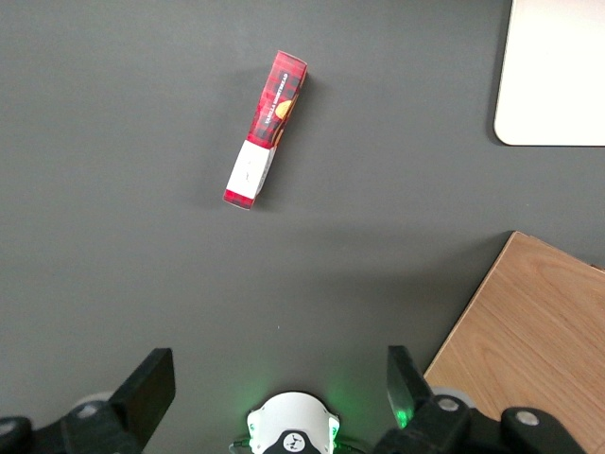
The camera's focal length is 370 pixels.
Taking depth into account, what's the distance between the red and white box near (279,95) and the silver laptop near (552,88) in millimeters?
Around 426mm

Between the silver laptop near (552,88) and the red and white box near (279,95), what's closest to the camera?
The red and white box

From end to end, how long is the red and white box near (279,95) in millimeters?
Around 215mm

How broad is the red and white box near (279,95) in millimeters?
Around 44mm

